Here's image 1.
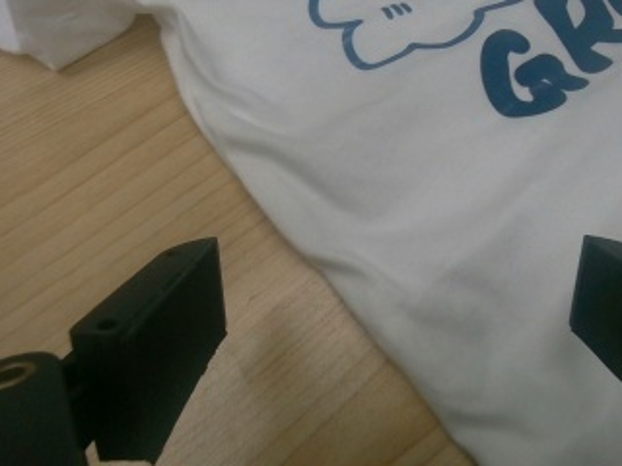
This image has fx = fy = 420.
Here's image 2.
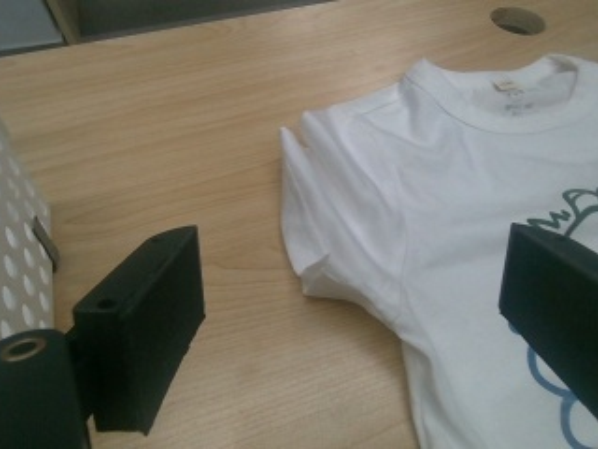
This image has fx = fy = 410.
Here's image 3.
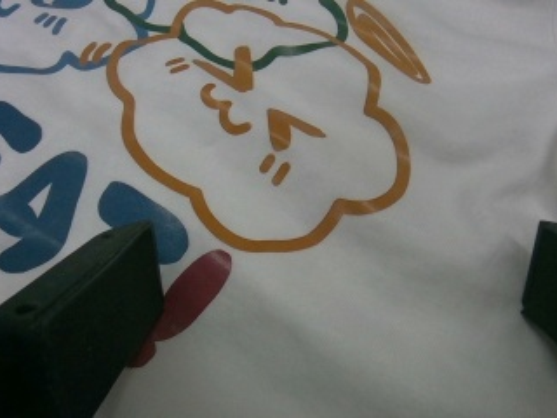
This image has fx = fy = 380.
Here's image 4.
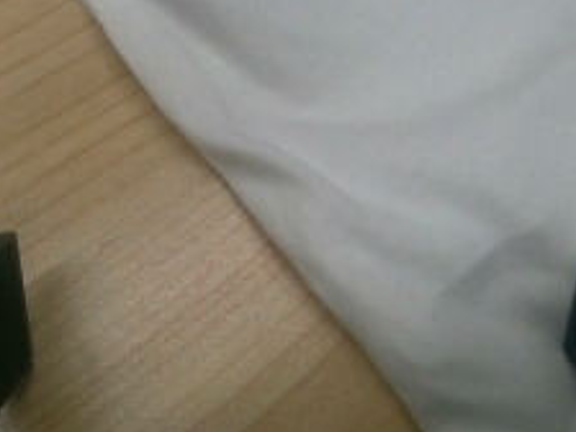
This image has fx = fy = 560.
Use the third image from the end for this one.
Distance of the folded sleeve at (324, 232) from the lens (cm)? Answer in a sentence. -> The folded sleeve at (324, 232) appears at a camera distance of 22.3 cm.
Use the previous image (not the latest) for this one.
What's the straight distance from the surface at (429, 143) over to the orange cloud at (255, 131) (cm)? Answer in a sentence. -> The distance of the surface at (429, 143) from the orange cloud at (255, 131) is about 5.5 cm.
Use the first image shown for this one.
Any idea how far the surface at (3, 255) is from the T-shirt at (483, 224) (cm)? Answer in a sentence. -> The direct distance between the surface at (3, 255) and the T-shirt at (483, 224) works out to 15.6 cm.
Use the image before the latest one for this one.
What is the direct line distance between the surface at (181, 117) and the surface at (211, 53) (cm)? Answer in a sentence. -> The Euclidean distance from the surface at (181, 117) to the surface at (211, 53) measures 3.1 cm.
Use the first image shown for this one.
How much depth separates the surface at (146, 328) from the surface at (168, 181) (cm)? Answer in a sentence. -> The range offset of the surface at (168, 181) beyond the surface at (146, 328) is 8.2 cm.
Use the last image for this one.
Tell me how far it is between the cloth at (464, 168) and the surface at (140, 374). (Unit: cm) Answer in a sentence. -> The vector from the cloth at (464, 168) to the surface at (140, 374) has a length of 7.2 cm.
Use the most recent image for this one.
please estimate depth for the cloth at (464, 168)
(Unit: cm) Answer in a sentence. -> The z-distance from the camera to the cloth at (464, 168) is 11.2 cm.
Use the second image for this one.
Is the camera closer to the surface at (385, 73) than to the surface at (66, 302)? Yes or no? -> No.
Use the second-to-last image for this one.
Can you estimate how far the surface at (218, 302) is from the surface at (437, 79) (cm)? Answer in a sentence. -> The straight-line distance between the surface at (437, 79) and the surface at (218, 302) is 9.7 cm.
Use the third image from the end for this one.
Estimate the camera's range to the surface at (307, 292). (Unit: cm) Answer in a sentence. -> The range from the camera to the surface at (307, 292) is 19.9 cm.
